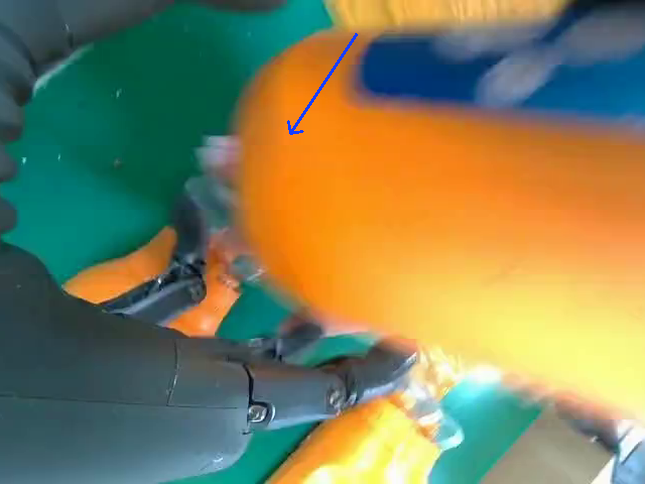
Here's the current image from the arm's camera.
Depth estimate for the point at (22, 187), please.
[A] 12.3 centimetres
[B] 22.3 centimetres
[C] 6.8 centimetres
[B]
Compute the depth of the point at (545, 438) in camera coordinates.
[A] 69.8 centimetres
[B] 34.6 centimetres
[A]
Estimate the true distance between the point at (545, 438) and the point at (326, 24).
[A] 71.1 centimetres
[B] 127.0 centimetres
[A]
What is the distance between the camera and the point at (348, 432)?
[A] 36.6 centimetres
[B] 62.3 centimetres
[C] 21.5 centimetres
[A]
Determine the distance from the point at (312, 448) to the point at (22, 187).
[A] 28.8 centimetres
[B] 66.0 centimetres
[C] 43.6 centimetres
[A]
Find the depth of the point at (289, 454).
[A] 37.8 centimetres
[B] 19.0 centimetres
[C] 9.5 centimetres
[A]
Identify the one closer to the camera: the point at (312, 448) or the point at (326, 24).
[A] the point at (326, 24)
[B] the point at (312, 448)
[A]
